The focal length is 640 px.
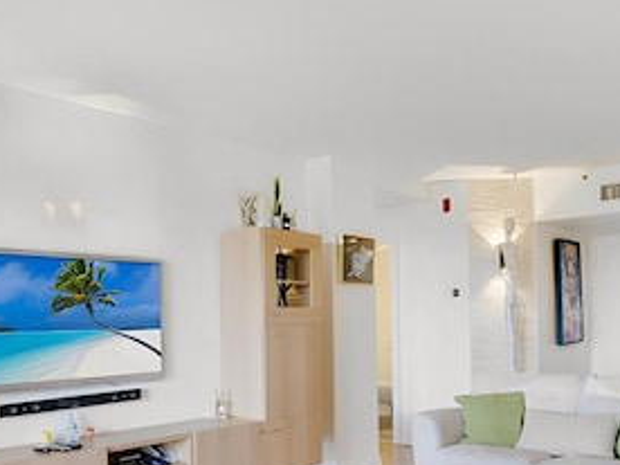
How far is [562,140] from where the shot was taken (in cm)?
507

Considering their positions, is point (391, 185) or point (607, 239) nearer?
point (391, 185)

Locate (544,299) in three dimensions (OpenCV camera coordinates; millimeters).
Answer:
(2325, 702, 6432)

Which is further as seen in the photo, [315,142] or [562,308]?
[562,308]

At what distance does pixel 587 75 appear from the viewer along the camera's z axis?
3.77 meters

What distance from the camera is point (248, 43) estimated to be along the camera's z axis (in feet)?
10.6

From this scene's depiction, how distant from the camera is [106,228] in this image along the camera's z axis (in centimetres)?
410

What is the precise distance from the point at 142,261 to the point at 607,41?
2906mm

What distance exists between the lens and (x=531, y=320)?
6.31 m

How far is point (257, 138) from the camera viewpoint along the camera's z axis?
4806 millimetres

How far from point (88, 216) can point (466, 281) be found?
3.72m

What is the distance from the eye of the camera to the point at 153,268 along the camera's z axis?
4271mm

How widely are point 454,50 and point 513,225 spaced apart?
10.7ft

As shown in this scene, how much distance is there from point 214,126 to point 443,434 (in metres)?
2.54

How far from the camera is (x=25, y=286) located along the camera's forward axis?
3613 mm

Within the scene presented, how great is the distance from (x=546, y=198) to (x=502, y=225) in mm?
559

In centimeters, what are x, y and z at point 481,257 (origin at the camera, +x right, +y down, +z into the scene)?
(166, 28, 634)

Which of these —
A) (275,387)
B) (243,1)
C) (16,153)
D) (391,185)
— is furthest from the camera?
(391,185)

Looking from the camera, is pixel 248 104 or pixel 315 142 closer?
pixel 248 104

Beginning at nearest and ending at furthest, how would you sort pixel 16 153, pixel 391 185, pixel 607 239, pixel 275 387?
pixel 16 153 → pixel 275 387 → pixel 391 185 → pixel 607 239

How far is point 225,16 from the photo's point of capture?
9.67ft

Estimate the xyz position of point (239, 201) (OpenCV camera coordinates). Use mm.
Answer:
(-536, -208, 4907)

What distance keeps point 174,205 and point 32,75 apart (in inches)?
49.5
